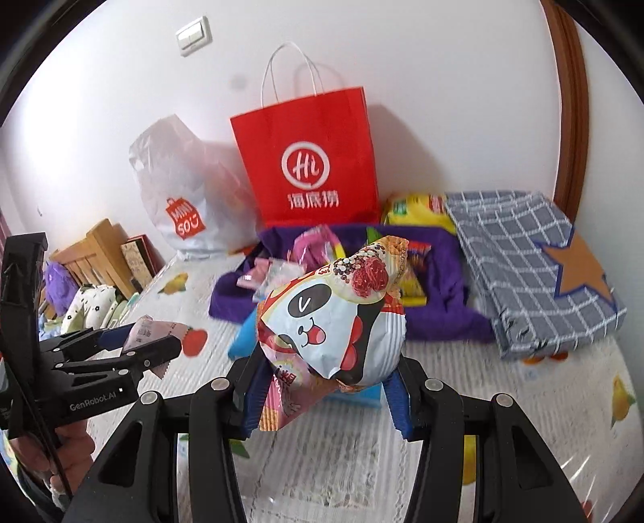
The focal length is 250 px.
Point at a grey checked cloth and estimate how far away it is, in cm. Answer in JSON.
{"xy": [502, 227], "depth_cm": 35.1}
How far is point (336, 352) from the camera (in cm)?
8.2
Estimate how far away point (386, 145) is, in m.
0.44
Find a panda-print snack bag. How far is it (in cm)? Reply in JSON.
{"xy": [332, 329], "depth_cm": 8.4}
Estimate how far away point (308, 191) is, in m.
0.42
